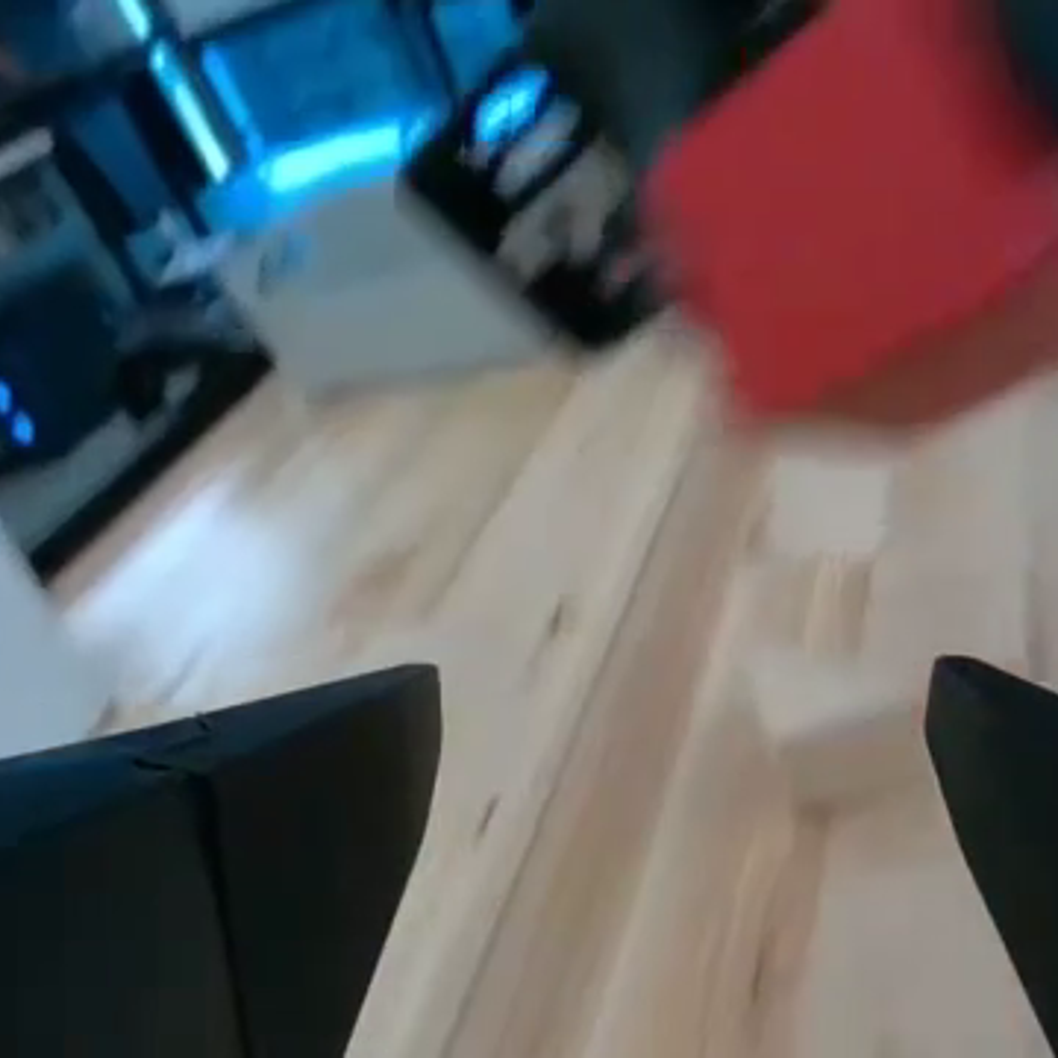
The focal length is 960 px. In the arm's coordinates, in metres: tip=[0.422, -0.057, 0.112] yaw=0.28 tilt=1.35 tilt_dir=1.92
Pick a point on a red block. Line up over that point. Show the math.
Red block: pixel (886, 245)
Going straight down, the gripper lands: below the image
Error right in the image ≈ 0.029 m
Error up in the image ≈ -0.002 m
Image right, in the arm's axes = (cos(yaw), sin(yaw)) = (cos(0.28), sin(0.28)) = (0.961, 0.276)
Image up, in the arm's axes = (-sin(yaw), cos(yaw)) = (-0.276, 0.961)
Move = error right × image right + error up × image up = 0.029 × (0.961, 0.276) + (-0.002) × (-0.276, 0.961) = (0.028, 0.006) m
New position = tip + move = (0.422, -0.057) + (0.028, 0.006) = (0.450, -0.051) m
Length of the move = √(0.028² + 0.006²) = 0.029 m
Lined up before the move (within 0.02 m)? 0.029 ≥ 0.02, so no
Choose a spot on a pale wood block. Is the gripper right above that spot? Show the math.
Pale wood block: pixel (839, 721)
Going straight down, the gripper lands: below the image
Error right in the image ≈ 0.022 m
Error up in the image ≈ 0.078 m
Image right, in the arm's axes = (cos(yaw), sin(yaw)) = (cos(0.28), sin(0.28)) = (0.961, 0.276)
Image up, in the arm's axes = (-sin(yaw), cos(yaw)) = (-0.276, 0.961)
Move = error right × image right + error up × image up = 0.022 × (0.961, 0.276) + 0.078 × (-0.276, 0.961) = (0.000, 0.081) m
New position = tip + move = (0.422, -0.057) + (0.000, 0.081) = (0.422, 0.024) m
Length of the move = √(0.000² + 0.081²) = 0.081 m
Lined up (within 0.02 m)? 0.081 ≥ 0.02, so no
